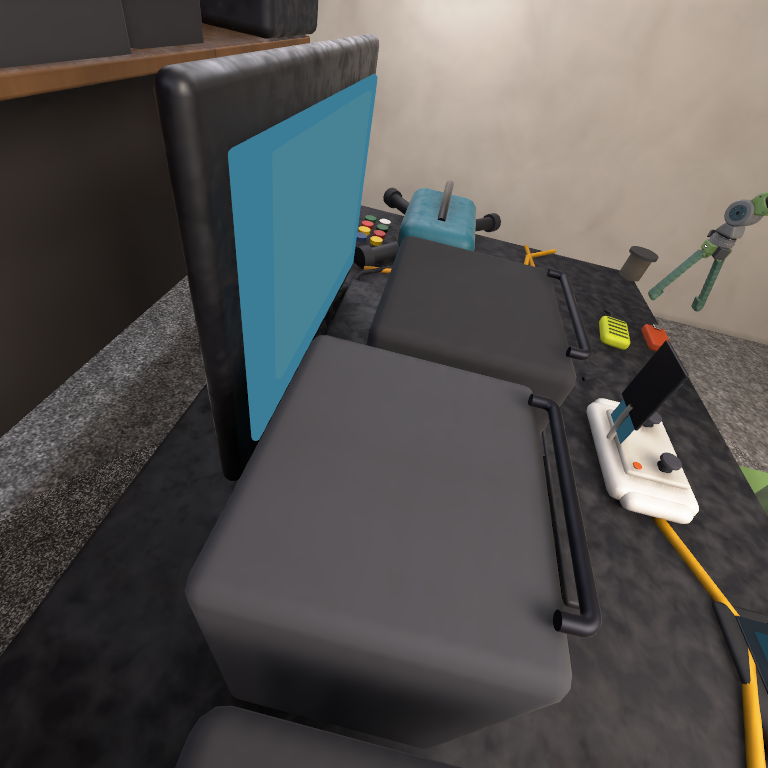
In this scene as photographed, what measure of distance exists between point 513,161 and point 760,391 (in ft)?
7.753

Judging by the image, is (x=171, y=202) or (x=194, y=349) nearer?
(x=171, y=202)

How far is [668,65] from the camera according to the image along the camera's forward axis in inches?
92.71

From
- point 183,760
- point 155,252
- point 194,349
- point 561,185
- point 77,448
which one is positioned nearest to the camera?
point 183,760

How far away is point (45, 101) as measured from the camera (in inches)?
45.84

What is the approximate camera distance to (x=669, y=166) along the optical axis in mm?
2675

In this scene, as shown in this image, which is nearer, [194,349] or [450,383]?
[450,383]

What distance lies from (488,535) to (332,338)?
31.6 cm

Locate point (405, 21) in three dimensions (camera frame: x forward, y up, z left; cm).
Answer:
(243.4, 218.0, -12.9)

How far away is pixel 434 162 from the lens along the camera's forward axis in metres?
2.910

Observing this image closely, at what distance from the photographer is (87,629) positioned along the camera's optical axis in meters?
0.634

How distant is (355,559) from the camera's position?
1.132ft

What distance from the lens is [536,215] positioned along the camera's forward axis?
3023 mm

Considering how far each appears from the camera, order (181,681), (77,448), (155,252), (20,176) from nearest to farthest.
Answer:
(181,681), (20,176), (77,448), (155,252)

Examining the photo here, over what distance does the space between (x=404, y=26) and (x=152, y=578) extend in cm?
309.7

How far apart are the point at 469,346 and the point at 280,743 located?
482mm

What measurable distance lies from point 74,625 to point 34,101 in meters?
1.365

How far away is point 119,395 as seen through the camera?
1865 millimetres

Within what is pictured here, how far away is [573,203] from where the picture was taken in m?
2.924

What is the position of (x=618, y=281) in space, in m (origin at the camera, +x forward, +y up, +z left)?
(1.936, 0.490, -1.121)

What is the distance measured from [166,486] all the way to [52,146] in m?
1.149

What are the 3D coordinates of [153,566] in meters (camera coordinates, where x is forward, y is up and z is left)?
(0.713, -0.322, 0.406)

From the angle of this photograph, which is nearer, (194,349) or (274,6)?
(274,6)
